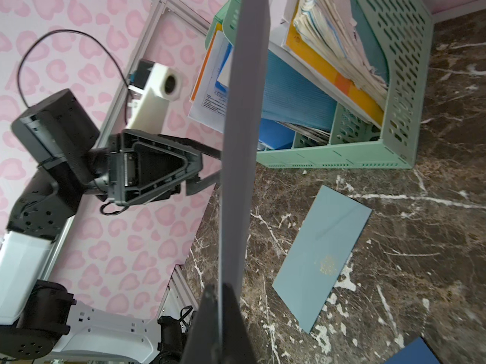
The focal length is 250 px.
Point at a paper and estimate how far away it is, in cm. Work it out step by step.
Position in the image: (335, 220)
Edge pixels: (290, 310), (347, 197)
Span in the image = sqrt((347 - 290)**2 + (310 - 197)**2) = 127 px
Physical span ~ 22.1 cm
Distance = focal length * physical span / span in the image = 250 * 22.1 / 127 = 43.5 cm
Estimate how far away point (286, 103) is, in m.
0.41
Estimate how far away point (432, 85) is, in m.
0.40
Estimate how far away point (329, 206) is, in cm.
47.6
